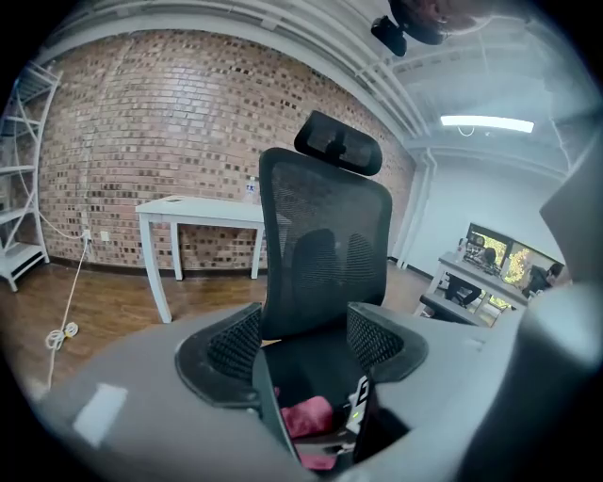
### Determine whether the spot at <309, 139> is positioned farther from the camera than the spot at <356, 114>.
no

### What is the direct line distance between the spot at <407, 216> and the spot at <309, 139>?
323.6 cm

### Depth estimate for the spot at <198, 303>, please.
87.2 cm

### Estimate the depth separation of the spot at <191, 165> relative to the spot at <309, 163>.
45.9 cm

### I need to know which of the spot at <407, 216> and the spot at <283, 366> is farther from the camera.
the spot at <407, 216>

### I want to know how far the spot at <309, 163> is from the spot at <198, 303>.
118.8 cm

